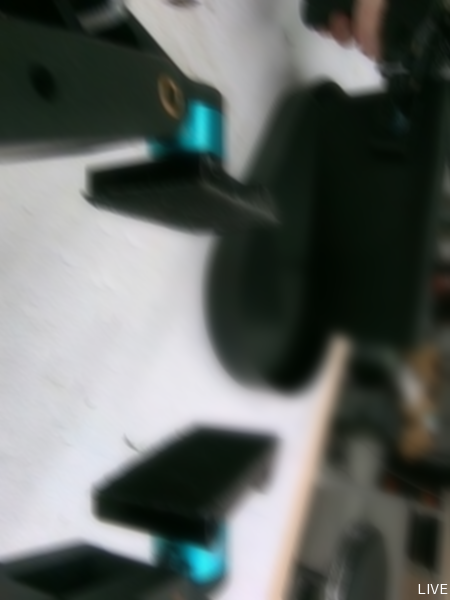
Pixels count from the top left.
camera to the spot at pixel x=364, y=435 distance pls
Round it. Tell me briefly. About 179 centimetres.
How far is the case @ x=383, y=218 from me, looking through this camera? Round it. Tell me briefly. 29 centimetres or so.
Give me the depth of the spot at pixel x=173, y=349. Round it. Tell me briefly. Somewhere near 25 centimetres.
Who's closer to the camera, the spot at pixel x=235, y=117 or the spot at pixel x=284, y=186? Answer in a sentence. The spot at pixel x=235, y=117 is nearer the lens.
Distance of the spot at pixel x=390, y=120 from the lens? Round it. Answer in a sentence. It's roughly 29 centimetres from the lens.
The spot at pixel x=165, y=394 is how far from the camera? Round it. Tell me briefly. Close to 25 centimetres.
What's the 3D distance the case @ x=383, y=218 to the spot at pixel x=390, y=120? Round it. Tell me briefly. Around 7 centimetres, point to point.
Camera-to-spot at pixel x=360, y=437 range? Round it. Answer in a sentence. It's 182 centimetres away.
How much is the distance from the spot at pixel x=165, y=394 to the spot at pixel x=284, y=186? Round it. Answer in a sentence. I'd say 21 centimetres.
